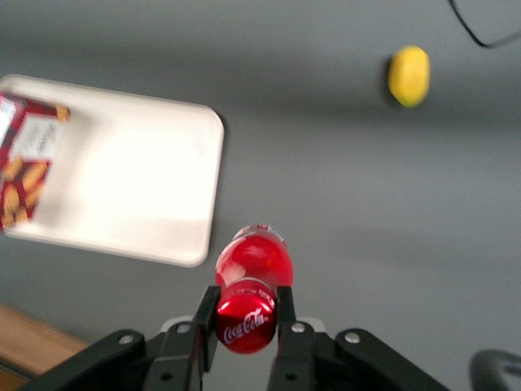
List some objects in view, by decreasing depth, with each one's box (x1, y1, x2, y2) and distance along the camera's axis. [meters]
white tray: [0, 76, 224, 266], 0.516 m
yellow lemon: [388, 46, 430, 108], 0.442 m
red snack box: [0, 92, 69, 231], 0.430 m

